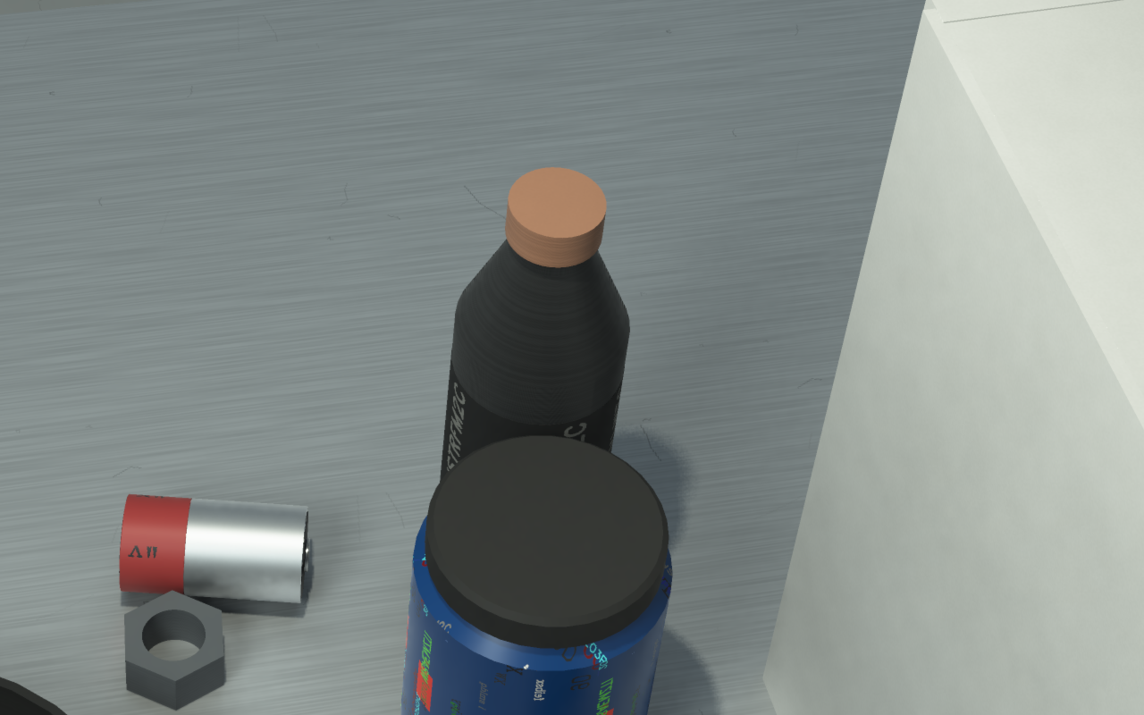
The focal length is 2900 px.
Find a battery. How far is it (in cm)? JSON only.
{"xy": [214, 548], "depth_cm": 96.8}
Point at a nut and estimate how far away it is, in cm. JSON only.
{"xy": [173, 625], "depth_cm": 97.1}
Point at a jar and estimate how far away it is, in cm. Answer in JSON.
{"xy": [537, 585], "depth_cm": 86.9}
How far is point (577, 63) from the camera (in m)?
1.185
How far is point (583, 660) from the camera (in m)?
0.875
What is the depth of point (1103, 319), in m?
0.694
